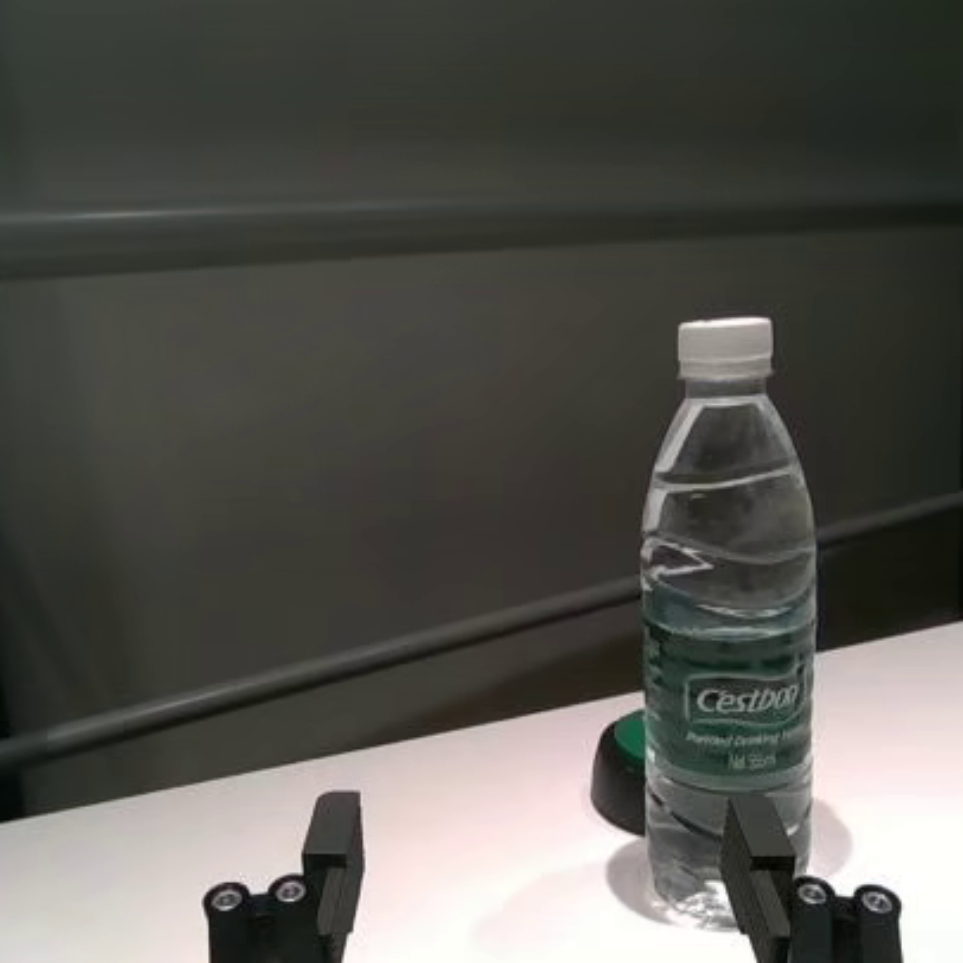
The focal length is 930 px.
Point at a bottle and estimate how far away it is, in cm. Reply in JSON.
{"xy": [726, 551], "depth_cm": 31.7}
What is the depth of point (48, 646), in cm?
83.6
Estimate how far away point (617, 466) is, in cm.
107.9
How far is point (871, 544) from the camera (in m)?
1.339
